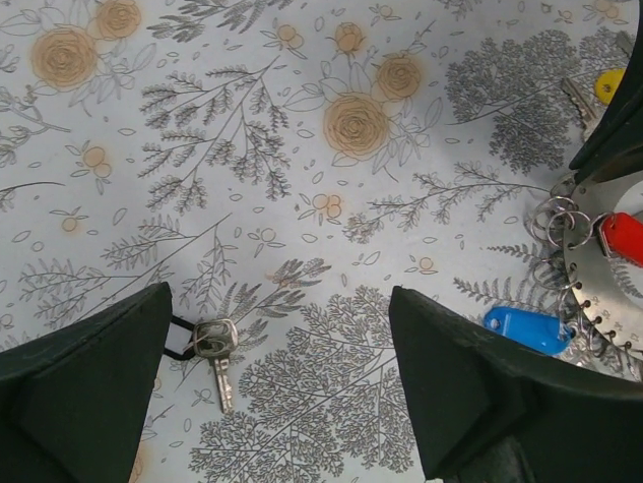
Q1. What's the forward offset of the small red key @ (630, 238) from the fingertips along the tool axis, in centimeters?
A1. About 8.4 cm, forward only.

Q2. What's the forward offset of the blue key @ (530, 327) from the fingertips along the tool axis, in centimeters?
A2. About 4.3 cm, forward only.

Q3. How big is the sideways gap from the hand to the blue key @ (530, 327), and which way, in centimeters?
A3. 14.6 cm right, roughly.

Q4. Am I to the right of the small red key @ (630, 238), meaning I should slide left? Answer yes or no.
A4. No

